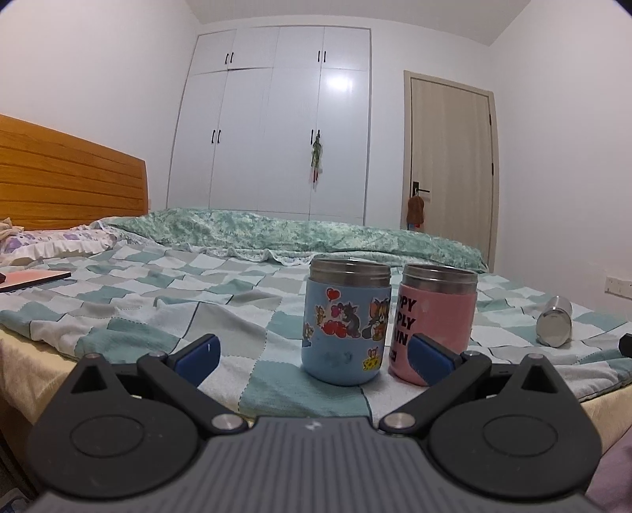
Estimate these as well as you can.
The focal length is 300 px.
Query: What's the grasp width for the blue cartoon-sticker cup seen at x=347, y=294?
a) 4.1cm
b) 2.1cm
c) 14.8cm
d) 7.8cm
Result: d)
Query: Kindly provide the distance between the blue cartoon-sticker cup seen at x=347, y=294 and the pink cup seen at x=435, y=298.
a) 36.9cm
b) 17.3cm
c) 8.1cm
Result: c)
